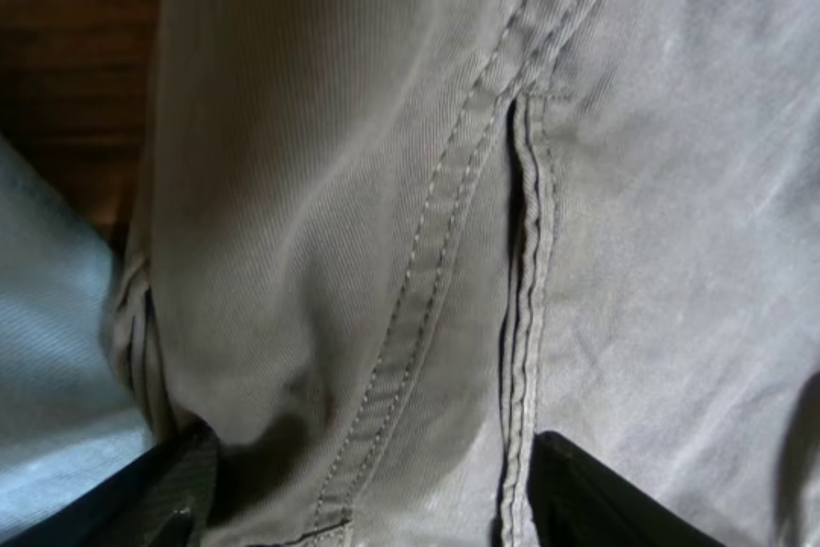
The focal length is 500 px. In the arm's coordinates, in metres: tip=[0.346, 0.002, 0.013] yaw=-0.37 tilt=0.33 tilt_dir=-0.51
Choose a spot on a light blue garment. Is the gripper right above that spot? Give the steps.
Light blue garment: pixel (15, 423)
Going straight down, the gripper lands at: (367, 438)
Error right in the image ≈ -0.060 m
Error up in the image ≈ 0.012 m
Image right, in the arm's axes = (cos(yaw), sin(yaw)) = (cos(-0.37), sin(-0.37)) = (0.932, -0.362)
Image up, in the arm's axes = (-sin(yaw), cos(yaw)) = (0.362, 0.932)
Move = error right · image right + error up · image up = -0.060 · (0.932, -0.362) + 0.012 · (0.362, 0.932) = (-0.052, 0.033) m
Goal = tip + move = (0.346, 0.002) + (-0.052, 0.033) = (0.294, 0.035) m
Distance to move = √((-0.052)² + 0.033²) = 0.062 m
Lined up (within 0.02 m)? 0.062 ≥ 0.02, so no
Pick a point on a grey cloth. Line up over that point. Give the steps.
Grey cloth: pixel (498, 225)
Going straight down, the gripper lands at: (367, 438)
Error right in the image ≈ 0.028 m
Error up in the image ≈ 0.039 m
Image right, in the arm's axes = (cos(yaw), sin(yaw)) = (cos(-0.37), sin(-0.37)) = (0.932, -0.362)
Image up, in the arm's axes = (-sin(yaw), cos(yaw)) = (0.362, 0.932)
Move = error right · image right + error up · image up = 0.028 · (0.932, -0.362) + 0.039 · (0.362, 0.932) = (0.040, 0.026) m
Goal = tip + move = (0.346, 0.002) + (0.040, 0.026) = (0.386, 0.028) m
Distance to move = √(0.040² + 0.026²) = 0.048 m
Lined up already (within 0.02 m)? 0.048 ≥ 0.02, so no
